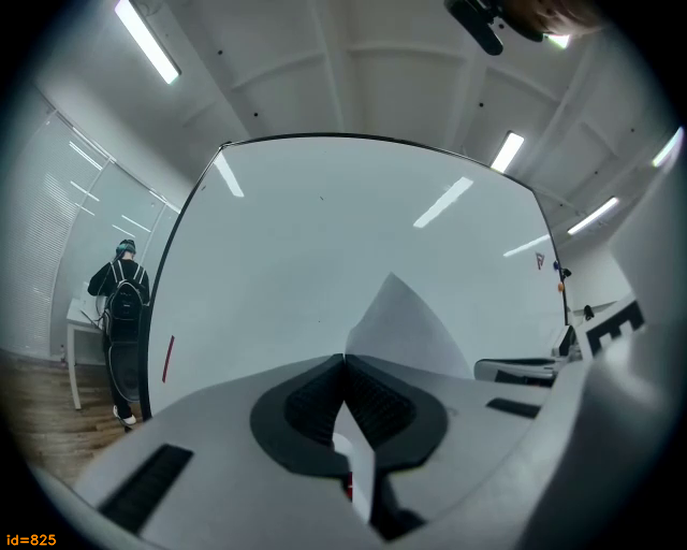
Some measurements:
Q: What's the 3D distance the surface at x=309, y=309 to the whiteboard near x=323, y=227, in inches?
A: Approximately 6.4 inches
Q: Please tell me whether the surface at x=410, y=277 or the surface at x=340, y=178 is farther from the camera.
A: The surface at x=340, y=178
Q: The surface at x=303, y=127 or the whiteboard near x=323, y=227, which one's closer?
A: The whiteboard near x=323, y=227
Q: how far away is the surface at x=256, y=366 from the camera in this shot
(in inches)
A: Approximately 9.6 inches
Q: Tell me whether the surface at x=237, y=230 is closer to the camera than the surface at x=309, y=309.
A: No
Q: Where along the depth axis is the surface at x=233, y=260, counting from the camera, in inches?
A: Approximately 11.8 inches
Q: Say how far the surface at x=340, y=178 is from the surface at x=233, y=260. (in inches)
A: Approximately 11.9 inches
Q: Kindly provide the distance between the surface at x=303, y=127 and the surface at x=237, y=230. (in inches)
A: Approximately 107.0 inches
